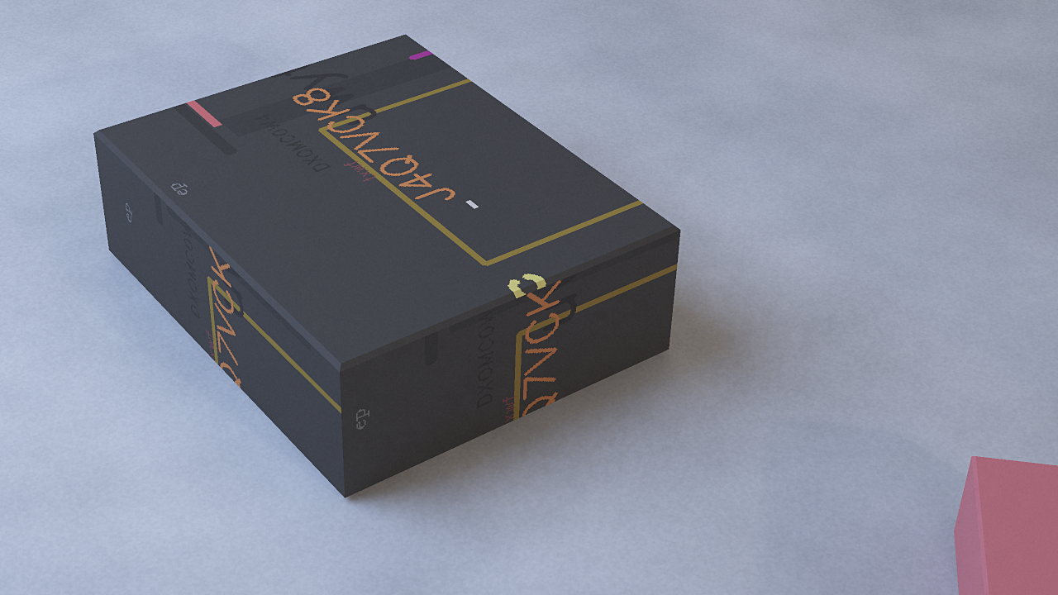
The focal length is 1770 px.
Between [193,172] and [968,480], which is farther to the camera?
[193,172]

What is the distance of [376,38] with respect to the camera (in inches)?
15.99

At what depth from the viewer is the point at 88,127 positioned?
0.370 meters

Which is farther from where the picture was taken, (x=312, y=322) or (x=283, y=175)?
(x=283, y=175)

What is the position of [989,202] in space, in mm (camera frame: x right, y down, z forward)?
(93, -19, 358)

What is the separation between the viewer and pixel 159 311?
320mm

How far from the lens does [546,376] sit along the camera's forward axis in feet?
0.973

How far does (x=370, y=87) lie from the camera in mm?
333

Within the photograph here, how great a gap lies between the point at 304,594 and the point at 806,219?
0.137m

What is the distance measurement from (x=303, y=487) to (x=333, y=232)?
4.3 cm

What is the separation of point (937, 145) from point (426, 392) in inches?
5.84

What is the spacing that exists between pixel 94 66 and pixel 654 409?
0.164 m

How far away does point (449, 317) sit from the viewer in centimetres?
27.6

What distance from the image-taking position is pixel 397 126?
32.2 centimetres

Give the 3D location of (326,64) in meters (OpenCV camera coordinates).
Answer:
(-0.039, -0.045, 0.340)

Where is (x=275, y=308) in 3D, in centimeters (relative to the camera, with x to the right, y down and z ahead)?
(-4.0, 0.2, 27.7)

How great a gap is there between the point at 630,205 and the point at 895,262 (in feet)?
0.213

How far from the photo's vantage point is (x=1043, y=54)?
1.344ft

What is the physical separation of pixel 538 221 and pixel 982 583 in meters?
0.096

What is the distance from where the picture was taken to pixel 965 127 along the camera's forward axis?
15.03 inches
